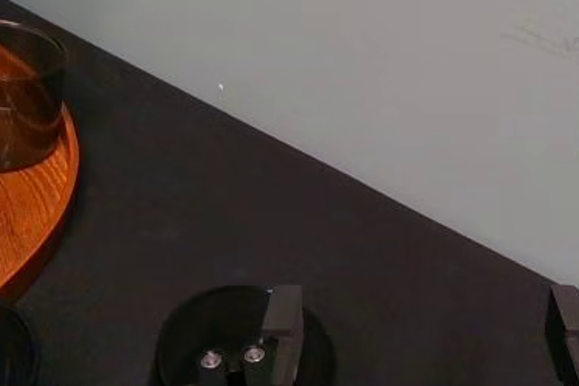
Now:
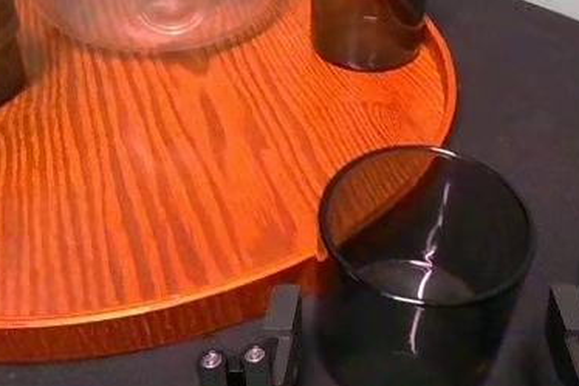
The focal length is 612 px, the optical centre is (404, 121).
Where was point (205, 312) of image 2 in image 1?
out of view
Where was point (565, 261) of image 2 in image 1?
[138, 384]
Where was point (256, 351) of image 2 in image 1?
on the gripper
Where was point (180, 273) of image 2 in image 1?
out of view
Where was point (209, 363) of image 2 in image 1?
on the gripper
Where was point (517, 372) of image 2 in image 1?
out of view
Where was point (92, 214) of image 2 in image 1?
out of view
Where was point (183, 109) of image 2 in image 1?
out of view
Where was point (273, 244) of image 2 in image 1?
out of view
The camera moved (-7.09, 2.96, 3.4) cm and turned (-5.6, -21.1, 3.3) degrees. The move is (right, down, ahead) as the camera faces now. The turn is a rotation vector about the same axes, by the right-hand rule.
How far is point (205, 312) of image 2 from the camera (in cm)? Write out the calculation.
In image 1: out of view, so can't triangulate
Depth: about 19.7 cm
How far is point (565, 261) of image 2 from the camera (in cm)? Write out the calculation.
In image 1: (138, 384)
Lens distortion: small
With the camera's turn undone = (138, 384) rotated by (5.6, 21.1, -3.3) degrees = (395, 305)
Parallax in x = 395 - 565 = -170 px
Pixels from centre = 395 - 404 = -9 px
Depth = (focal length * move right - pixels from centre * move ahead) / parallax = (612 * (-7.09) - (-9) * 3.4) / (-170) = (-4339.08 - (-30.6)) / (-170) = -4308.48 / (-170) = 25.3 cm
